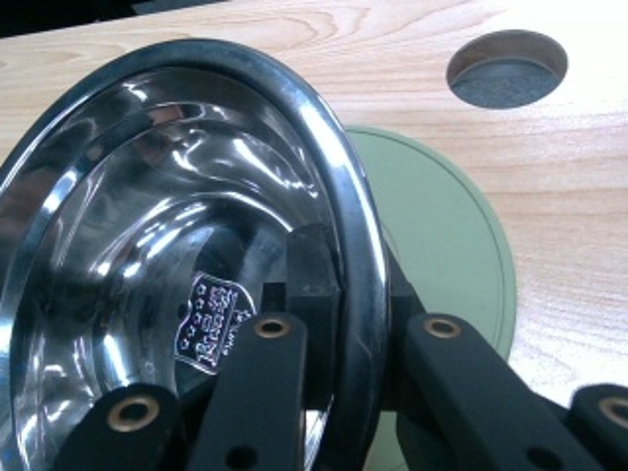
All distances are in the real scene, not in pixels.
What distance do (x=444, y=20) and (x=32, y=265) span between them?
225mm

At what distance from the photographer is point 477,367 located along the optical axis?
6.2 centimetres

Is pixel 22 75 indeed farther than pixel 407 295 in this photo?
Yes

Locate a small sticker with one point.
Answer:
(214,322)

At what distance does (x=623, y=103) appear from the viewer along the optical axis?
17.3 centimetres

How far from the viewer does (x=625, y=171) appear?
0.16m

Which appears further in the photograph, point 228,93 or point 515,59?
point 515,59

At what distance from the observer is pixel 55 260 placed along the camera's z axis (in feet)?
0.53

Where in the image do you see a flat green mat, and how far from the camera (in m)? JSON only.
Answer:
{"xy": [438, 236], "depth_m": 0.164}

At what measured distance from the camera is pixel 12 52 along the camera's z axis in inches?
14.70

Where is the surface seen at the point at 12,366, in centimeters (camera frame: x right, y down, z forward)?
(-10.3, 4.5, 14.0)

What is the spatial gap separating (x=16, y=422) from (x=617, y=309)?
19.1 centimetres

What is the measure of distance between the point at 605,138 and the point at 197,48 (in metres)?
0.15

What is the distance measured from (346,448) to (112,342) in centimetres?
12.2

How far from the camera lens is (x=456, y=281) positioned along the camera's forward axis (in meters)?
0.15

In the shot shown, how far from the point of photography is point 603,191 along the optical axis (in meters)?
0.16

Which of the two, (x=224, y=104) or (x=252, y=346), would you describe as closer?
(x=252, y=346)

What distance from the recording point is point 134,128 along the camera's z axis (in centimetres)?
15.0

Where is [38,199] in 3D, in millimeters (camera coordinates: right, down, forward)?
(-104, -14, 156)
